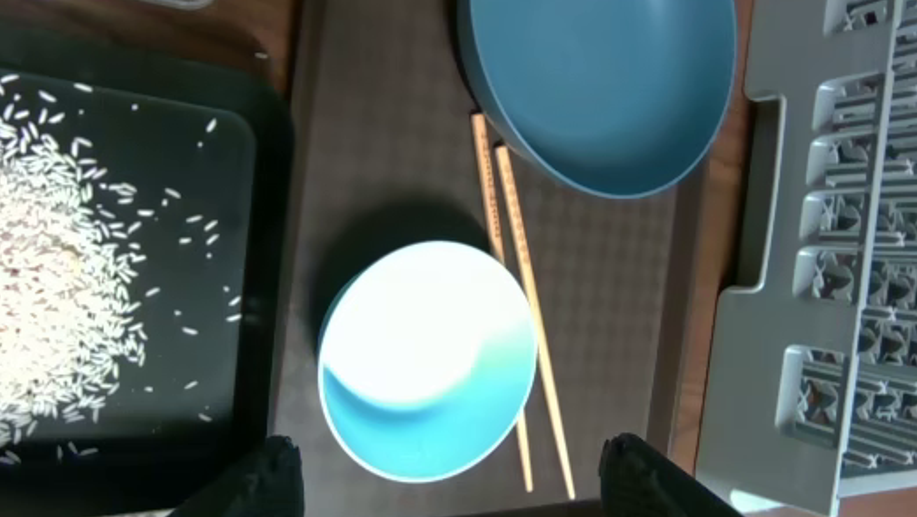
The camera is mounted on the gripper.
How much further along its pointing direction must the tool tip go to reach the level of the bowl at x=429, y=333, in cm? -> about 20.6 cm
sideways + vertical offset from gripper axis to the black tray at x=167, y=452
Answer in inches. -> left 5.2 in and down 5.1 in
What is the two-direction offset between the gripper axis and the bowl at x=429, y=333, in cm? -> left 0.9 cm and down 10.8 cm
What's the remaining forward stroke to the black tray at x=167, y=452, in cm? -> about 13.2 cm
